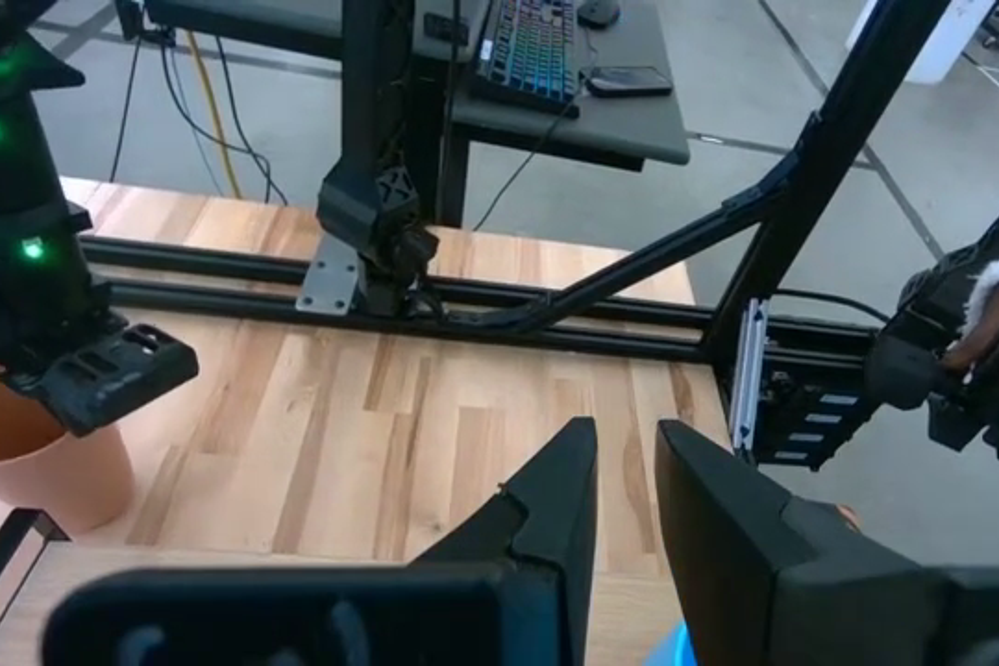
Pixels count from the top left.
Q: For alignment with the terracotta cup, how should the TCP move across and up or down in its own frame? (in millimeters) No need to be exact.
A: To face the terracotta cup head-on, the hand should translate 336 millimetres to the left and 151 millimetres down.
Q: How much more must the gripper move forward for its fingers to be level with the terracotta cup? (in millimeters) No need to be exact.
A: The axial distance from the jaws to the terracotta cup is 224 millimetres.
